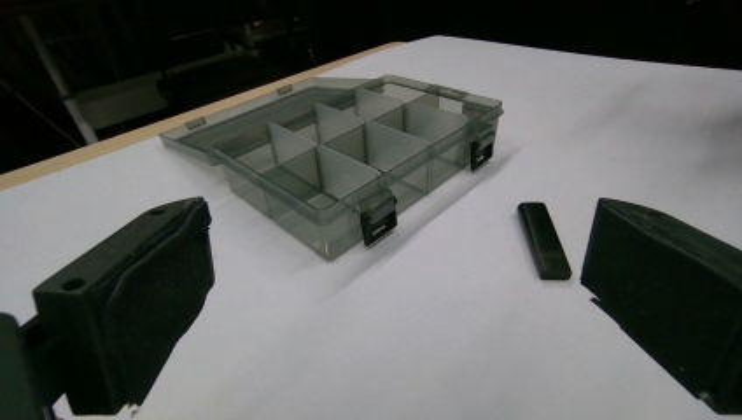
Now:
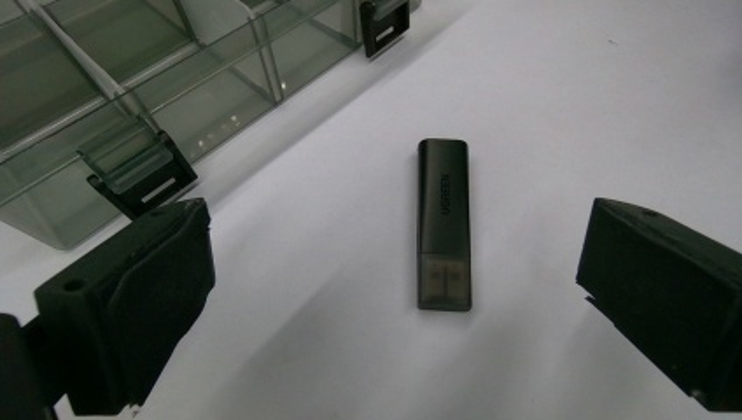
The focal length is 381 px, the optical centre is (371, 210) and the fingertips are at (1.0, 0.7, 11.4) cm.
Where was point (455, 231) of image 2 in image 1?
[551, 239]
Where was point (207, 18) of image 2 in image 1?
[388, 151]
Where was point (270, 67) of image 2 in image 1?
[430, 172]
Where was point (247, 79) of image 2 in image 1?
[407, 183]
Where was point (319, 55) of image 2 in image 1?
[443, 171]
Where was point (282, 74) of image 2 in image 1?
[431, 177]
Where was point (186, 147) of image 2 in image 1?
[397, 207]
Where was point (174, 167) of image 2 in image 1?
[390, 216]
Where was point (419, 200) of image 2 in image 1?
[525, 230]
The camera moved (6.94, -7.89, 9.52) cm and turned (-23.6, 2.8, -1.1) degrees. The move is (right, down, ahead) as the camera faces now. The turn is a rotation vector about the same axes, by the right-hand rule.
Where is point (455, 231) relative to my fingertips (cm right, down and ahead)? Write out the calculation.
In image 1: (551, 239)
Lens distortion: small
Corrected for the turn = (551, 239) rotated by (23.6, -2.8, 1.1) degrees = (538, 82)
Disparity in y = 82 − 231 = -149 px
Pixels from centre = 82 − 210 = -128 px
Depth = (focal length × move down − pixels from centre × move ahead) / disparity = (381 × (-7.89) − (-128) × 9.52) / (-149) = (-3006.09 − (-1218.56)) / (-149) = -1787.53 / (-149) = 12.0 cm
Right of the camera = (x − centre x) × depth / focal length = (455 − 371) × 12.0 / 381 = 2.6 cm
Down from the camera = (y − centre y) × depth / focal length = (231 − 210) × 12.0 / 381 = 0.7 cm
Offset = (right, down, depth) − fingertips = (2.6, 0.7, 12.0) − (1.0, 0.7, 11.4) = (1.6, 0.0, 0.6) cm
Between the fingers? maybe
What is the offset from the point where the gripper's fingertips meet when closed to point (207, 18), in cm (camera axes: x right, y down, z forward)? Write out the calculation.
In image 1: (388, 151)
Lens distortion: small
Corrected for the turn = (388, 151) rotated by (23.6, -2.8, 1.1) degrees = (373, -31)
Disparity in x = 373 − 207 = 166 px
Pixels from centre = 373 − 371 = 2 px
Depth = (focal length × move right − pixels from centre × move ahead) / disparity = (381 × 6.94 − 2 × 9.52) / 166 = (2644.14 − 19.04) / 166 = 2625.1 / 166 = 15.8 cm
Right of the camera = (x − centre x) × depth / focal length = (207 − 371) × 15.8 / 381 = -6.8 cm
Down from the camera = (y − centre y) × depth / focal length = (18 − 210) × 15.8 / 381 = -8.0 cm
Offset = (right, down, depth) − fingertips = (-6.8, -8.0, 15.8) − (1.0, 0.7, 11.4) = (-7.8, -8.7, 4.4) cm
Between the fingers? no
